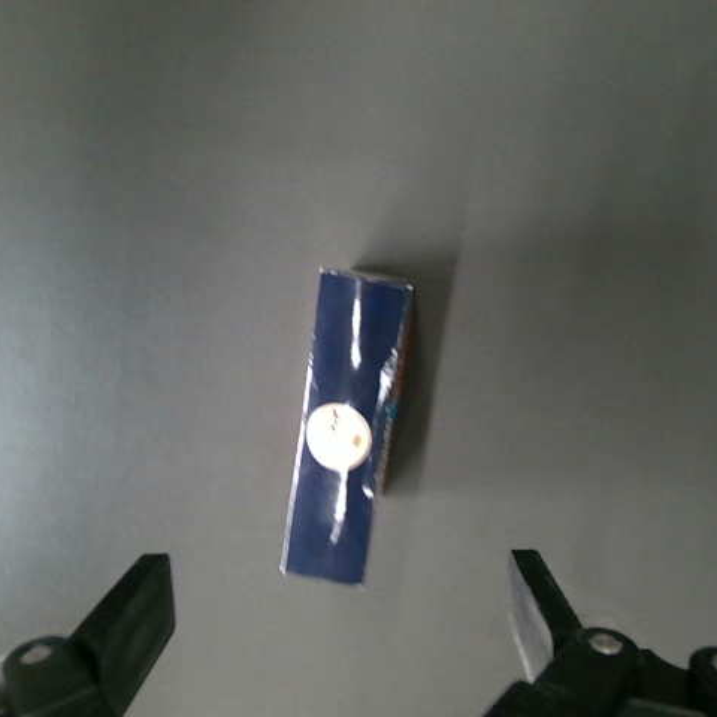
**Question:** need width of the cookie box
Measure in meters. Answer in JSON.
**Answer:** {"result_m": 0.043}

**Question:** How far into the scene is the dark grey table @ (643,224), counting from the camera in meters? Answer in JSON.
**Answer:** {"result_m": 0.360}

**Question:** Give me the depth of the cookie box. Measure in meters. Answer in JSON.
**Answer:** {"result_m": 0.266}

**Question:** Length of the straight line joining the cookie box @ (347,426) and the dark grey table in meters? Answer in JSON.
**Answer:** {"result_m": 0.233}

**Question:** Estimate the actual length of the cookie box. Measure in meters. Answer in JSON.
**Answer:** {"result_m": 0.148}

